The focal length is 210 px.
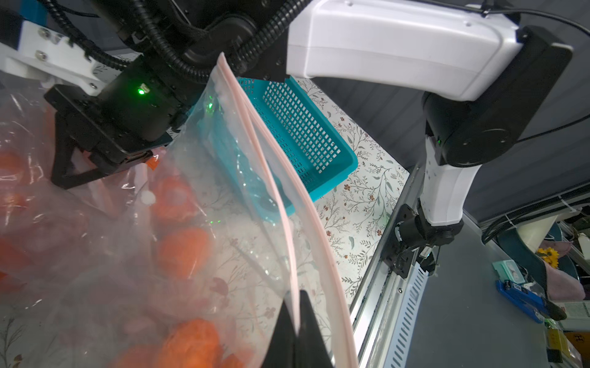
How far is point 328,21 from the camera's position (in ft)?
0.502

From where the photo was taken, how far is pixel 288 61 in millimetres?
167

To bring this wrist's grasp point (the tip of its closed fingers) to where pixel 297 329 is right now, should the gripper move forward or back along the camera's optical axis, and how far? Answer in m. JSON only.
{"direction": "back", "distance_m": 0.025}

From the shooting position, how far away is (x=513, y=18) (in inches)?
7.27

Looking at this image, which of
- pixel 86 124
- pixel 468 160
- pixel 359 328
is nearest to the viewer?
pixel 86 124

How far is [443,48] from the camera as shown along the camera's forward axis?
0.167 m

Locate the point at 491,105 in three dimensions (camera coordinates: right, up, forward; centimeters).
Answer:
(17.7, 6.6, 18.6)

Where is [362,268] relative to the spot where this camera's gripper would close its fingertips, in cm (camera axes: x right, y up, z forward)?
(14.3, -11.9, 34.7)

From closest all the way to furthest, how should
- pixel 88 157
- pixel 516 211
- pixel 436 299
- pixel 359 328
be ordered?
pixel 88 157
pixel 359 328
pixel 436 299
pixel 516 211

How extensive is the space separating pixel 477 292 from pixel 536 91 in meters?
0.571

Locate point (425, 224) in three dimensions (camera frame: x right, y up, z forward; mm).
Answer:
(273, -81, 435)

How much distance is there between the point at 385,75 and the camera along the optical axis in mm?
185

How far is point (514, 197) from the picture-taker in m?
0.614

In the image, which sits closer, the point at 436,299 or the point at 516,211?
the point at 436,299

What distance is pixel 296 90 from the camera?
0.480 metres

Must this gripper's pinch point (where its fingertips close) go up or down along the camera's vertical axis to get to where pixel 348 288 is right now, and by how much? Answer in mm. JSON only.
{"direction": "down", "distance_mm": 142}

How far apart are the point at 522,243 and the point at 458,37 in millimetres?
795

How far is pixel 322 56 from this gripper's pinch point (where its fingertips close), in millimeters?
167

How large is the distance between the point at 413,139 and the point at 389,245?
37.7 cm

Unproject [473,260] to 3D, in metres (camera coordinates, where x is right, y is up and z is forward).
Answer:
(0.516, -0.207, 0.598)

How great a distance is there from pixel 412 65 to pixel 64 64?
0.299 metres

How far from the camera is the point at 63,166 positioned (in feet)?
0.622

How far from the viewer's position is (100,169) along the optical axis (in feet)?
0.594

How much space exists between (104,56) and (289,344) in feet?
0.804

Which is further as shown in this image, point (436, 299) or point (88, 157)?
point (436, 299)

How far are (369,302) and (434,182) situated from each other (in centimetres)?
25.0

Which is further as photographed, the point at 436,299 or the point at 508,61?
the point at 436,299
